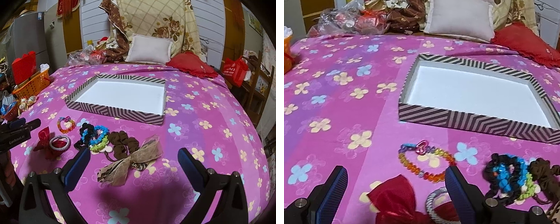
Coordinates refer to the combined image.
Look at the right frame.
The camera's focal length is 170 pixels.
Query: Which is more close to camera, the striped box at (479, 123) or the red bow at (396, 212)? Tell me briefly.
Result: It's the red bow.
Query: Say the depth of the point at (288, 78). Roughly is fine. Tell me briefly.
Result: The camera is 16 inches from the point at (288, 78).
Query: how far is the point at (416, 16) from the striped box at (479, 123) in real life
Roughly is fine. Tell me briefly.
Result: 32 inches or so.
